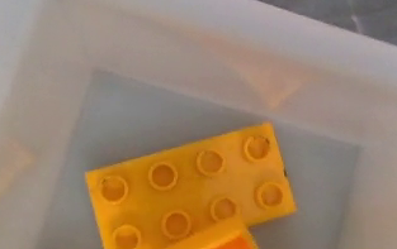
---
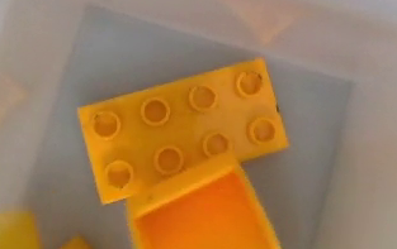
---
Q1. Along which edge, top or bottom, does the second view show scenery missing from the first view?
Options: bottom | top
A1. bottom

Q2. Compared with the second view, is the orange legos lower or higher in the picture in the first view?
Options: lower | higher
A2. lower

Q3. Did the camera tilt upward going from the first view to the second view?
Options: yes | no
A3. no

